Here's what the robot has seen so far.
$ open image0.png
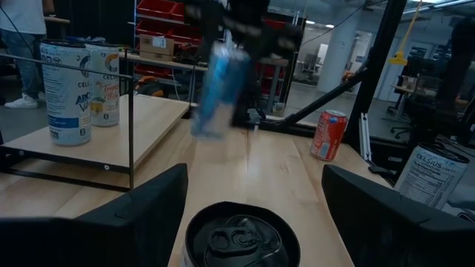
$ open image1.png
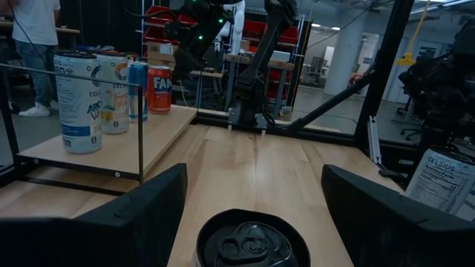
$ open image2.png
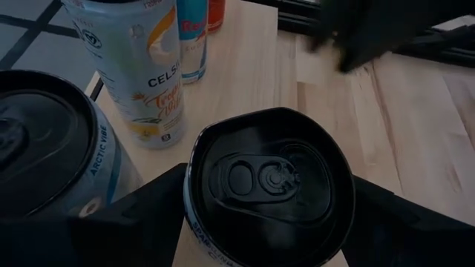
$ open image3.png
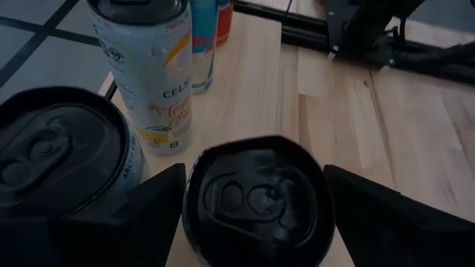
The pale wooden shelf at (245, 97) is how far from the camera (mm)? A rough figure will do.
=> 308mm
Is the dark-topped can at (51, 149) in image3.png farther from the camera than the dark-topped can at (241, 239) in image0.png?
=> no
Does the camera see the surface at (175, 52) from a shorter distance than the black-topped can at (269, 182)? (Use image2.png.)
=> no
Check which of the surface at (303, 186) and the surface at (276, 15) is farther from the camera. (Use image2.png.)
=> the surface at (276, 15)
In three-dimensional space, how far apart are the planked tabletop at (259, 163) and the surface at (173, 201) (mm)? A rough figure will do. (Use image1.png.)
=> 479mm
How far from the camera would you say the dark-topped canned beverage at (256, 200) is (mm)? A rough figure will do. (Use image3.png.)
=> 94mm
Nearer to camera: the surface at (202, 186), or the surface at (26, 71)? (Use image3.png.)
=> the surface at (202, 186)
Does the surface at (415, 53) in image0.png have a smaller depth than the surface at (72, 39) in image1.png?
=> no
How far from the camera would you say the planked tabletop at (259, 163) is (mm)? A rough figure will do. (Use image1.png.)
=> 557mm
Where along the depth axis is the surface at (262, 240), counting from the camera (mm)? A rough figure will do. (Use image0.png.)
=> 118mm
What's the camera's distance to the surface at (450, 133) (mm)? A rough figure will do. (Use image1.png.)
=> 733mm
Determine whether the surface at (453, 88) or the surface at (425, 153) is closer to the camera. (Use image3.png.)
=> the surface at (425, 153)
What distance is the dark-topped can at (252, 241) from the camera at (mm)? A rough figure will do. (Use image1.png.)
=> 118mm
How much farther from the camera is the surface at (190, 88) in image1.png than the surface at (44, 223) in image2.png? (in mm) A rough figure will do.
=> 3330mm
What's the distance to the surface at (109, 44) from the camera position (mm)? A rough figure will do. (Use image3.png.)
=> 133mm
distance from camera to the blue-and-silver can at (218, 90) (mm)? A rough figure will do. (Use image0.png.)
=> 321mm
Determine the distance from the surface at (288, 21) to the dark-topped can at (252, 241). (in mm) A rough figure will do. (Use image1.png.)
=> 738mm
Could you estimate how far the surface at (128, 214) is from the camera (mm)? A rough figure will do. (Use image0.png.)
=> 60mm
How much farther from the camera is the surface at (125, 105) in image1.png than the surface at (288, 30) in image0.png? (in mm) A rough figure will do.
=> 134mm
